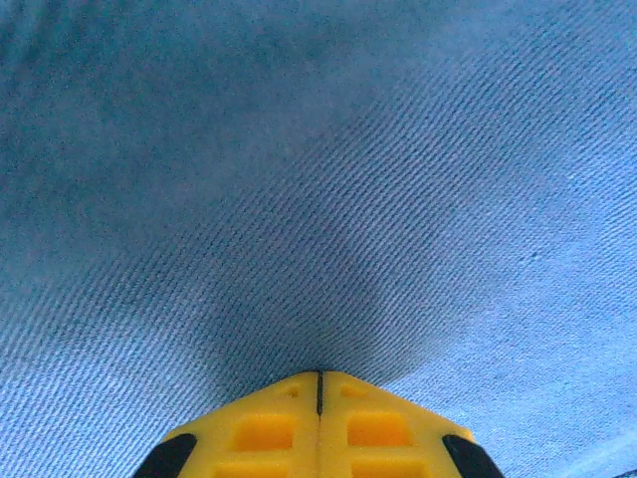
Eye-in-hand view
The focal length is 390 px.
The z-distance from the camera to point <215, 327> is 7.9 cm.
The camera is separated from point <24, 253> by 6.5 cm.
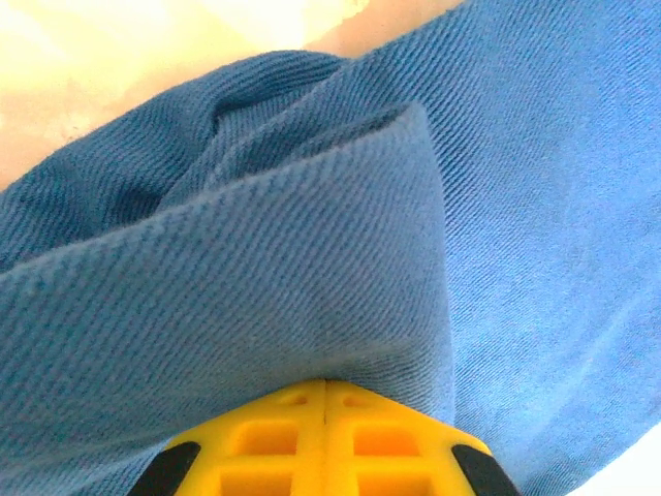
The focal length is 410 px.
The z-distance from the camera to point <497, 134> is 10.4 cm.
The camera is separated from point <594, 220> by 13.8 cm.
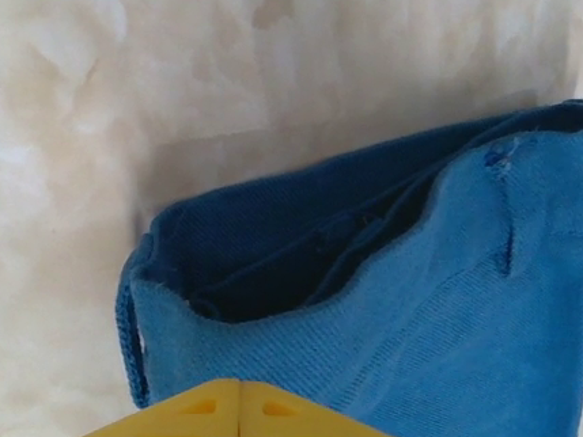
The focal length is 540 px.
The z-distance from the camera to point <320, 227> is 16.4 cm.
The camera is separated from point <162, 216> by 14.4 cm.
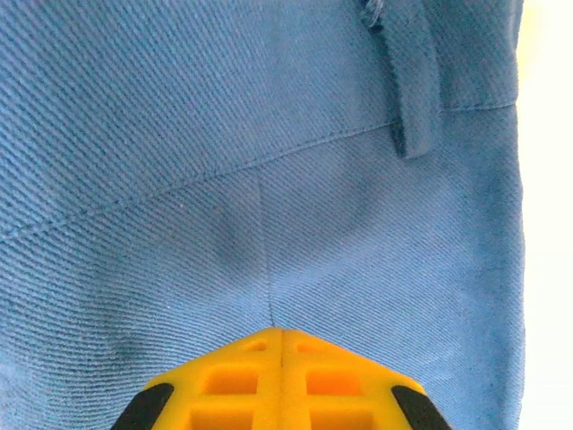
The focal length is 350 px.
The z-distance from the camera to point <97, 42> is 7.7 cm.
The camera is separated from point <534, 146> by 15.7 cm.
